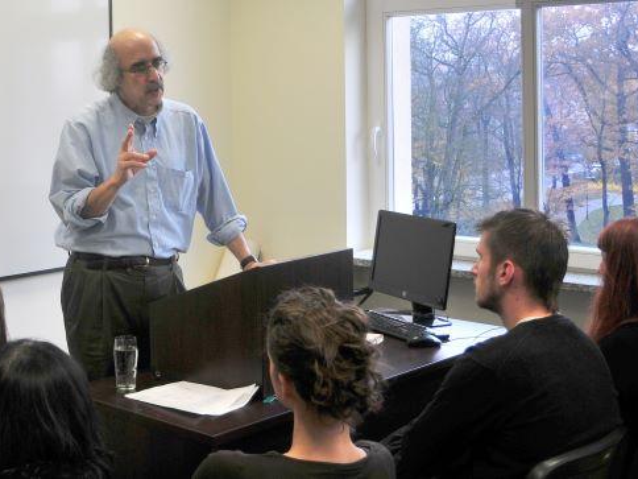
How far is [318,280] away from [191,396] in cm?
53

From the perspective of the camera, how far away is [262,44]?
182 inches

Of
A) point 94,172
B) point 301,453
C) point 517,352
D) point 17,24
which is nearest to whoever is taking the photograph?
point 301,453

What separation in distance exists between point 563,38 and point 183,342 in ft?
7.41

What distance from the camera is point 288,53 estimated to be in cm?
454

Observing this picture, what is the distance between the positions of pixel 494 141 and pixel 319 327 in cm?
275

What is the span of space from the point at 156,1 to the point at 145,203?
1537 millimetres

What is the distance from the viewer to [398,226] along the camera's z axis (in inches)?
137

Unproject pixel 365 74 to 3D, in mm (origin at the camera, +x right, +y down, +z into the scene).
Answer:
(221, -779, 4525)

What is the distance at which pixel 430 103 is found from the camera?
4.46 metres

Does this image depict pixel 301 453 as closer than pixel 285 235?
Yes

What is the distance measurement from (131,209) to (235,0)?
201 cm

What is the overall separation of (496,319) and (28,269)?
6.38 ft

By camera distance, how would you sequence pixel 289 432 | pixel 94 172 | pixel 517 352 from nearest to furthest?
pixel 517 352
pixel 289 432
pixel 94 172

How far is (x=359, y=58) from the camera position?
4.49m

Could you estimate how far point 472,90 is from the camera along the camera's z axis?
4286mm

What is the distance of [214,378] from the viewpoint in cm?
254

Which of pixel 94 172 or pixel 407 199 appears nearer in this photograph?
pixel 94 172

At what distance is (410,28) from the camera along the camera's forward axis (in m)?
4.50

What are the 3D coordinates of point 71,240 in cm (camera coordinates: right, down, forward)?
(-78, 0, 298)

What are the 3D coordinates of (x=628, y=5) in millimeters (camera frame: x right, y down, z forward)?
(1209, -913, 3780)

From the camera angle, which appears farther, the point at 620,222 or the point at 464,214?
the point at 464,214

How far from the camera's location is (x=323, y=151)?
4.49 m
